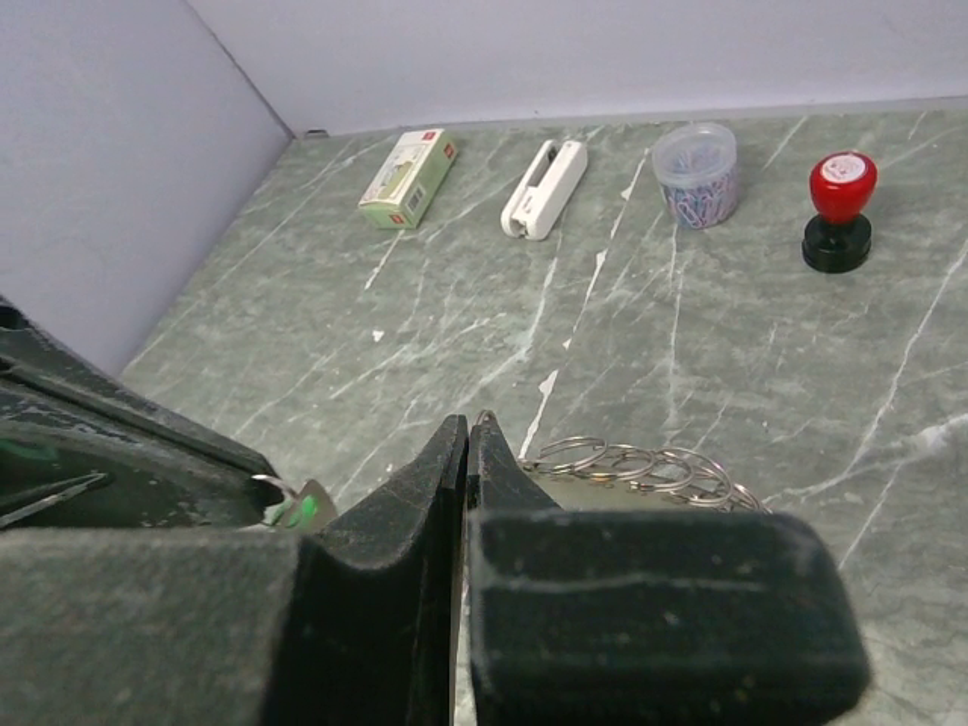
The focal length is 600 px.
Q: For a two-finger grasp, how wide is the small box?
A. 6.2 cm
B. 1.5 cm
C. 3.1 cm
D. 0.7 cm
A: A. 6.2 cm
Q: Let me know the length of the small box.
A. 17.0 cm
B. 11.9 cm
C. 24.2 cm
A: B. 11.9 cm
